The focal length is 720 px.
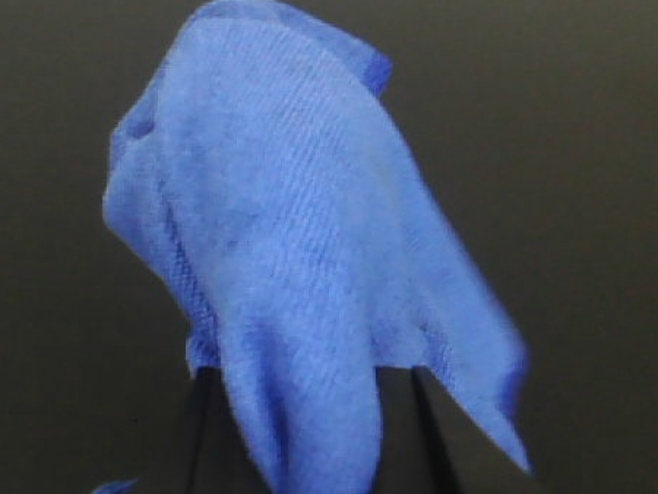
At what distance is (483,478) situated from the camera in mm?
83

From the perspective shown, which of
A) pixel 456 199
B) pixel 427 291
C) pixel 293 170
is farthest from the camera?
pixel 456 199

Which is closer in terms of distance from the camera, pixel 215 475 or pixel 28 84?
pixel 215 475

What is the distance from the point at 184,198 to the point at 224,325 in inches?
1.07

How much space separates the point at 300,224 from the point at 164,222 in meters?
0.033

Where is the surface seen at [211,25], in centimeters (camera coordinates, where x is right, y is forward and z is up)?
(-2.2, 13.3, 4.1)

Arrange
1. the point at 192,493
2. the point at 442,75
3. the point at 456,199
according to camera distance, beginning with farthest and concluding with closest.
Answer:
1. the point at 442,75
2. the point at 456,199
3. the point at 192,493

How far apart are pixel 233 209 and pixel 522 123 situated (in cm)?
30.2

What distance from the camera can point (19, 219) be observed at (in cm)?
29.8

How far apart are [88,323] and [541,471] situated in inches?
6.91

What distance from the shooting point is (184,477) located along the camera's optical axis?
0.086 meters

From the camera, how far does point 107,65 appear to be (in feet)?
1.184

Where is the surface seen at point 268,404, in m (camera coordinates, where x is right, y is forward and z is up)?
(-0.008, 0.093, -0.020)

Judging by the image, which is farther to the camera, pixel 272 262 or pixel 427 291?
pixel 427 291

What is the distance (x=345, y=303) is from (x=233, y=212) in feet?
0.073

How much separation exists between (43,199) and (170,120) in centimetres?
20.6

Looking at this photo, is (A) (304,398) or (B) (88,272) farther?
(B) (88,272)

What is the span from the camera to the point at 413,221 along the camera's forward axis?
0.156 m

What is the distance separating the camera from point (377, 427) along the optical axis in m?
0.093

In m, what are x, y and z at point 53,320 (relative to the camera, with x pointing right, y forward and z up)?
(-0.104, 0.273, -0.028)

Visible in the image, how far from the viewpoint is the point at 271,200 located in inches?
4.15

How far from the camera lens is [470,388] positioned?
15.8 centimetres

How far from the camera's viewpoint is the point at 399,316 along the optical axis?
135 millimetres
